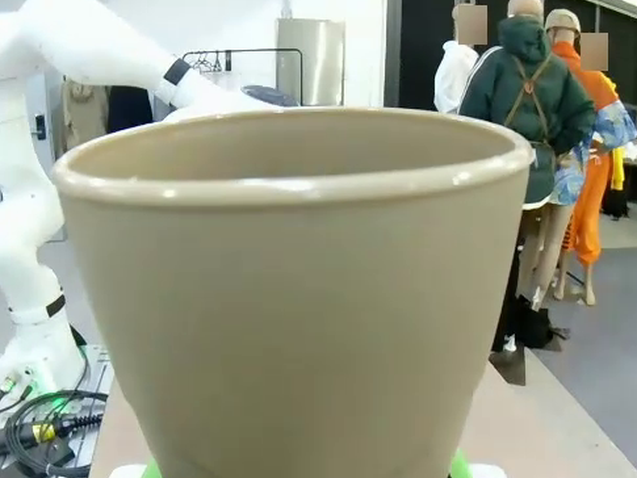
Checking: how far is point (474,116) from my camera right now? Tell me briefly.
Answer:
The camera is separated from point (474,116) by 1787 mm.
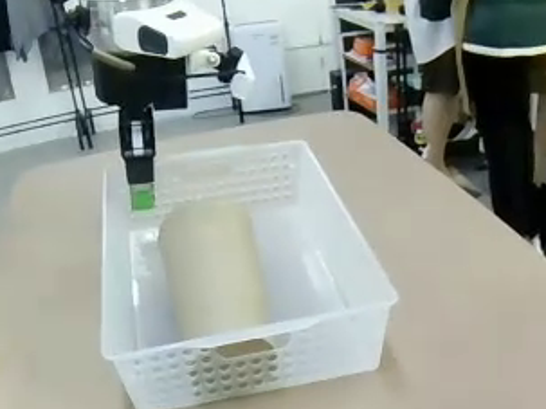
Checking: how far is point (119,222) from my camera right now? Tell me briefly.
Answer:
The camera is separated from point (119,222) by 651 mm.
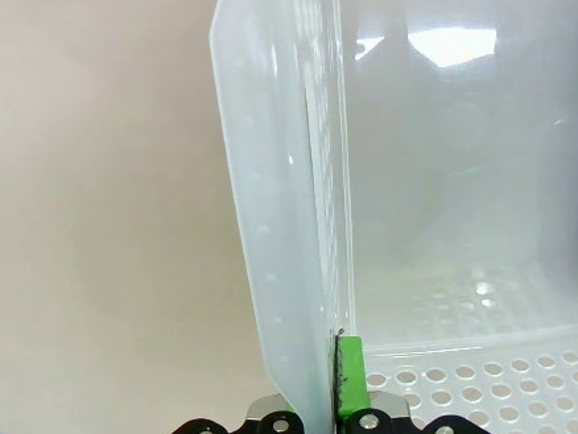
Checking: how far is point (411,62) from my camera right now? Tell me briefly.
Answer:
The camera is separated from point (411,62) by 168 mm.
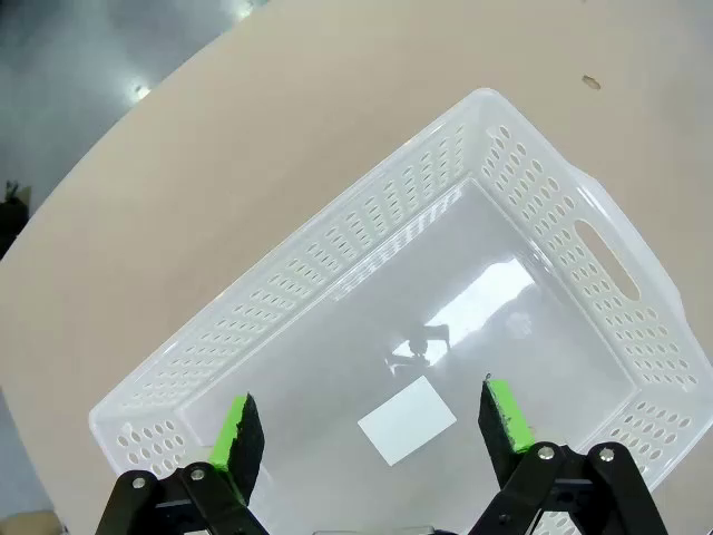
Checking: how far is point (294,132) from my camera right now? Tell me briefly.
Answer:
The camera is separated from point (294,132) by 271 mm.
